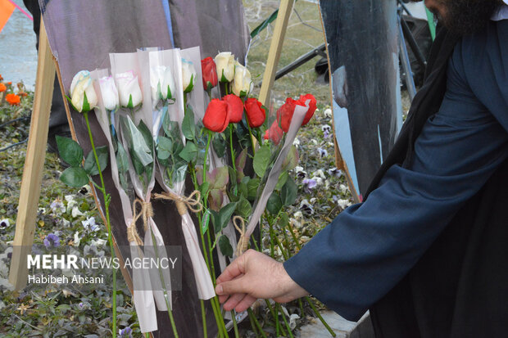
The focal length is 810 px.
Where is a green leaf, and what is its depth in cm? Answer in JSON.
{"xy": [137, 141], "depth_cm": 139.7}
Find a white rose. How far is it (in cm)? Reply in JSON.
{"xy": [83, 91], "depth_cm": 136.1}
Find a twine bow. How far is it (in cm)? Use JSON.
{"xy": [183, 201], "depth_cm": 146.9}
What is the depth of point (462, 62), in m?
1.37
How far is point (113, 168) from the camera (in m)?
1.41
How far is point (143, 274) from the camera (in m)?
1.44
